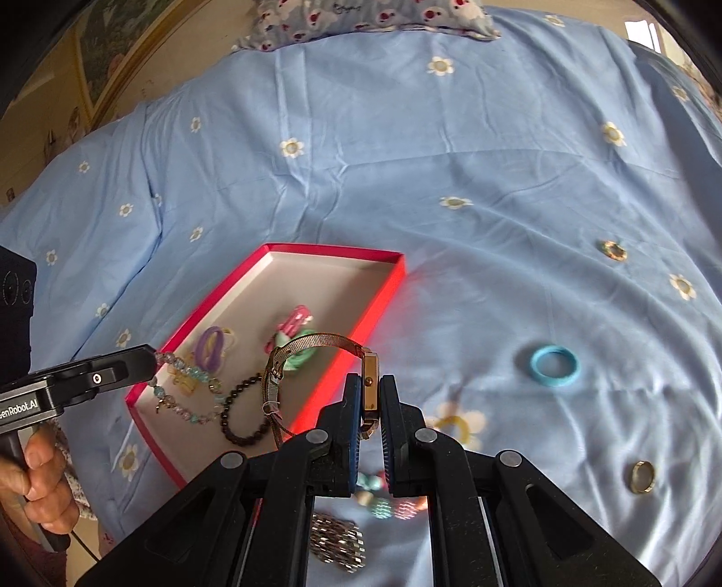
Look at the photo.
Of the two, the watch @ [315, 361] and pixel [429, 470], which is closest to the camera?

pixel [429, 470]

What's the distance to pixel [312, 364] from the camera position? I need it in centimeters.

23.2

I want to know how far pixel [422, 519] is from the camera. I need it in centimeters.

12.1

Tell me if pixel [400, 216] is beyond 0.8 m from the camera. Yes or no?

no

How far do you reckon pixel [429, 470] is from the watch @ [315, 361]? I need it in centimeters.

17.6

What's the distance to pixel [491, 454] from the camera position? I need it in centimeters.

14.4

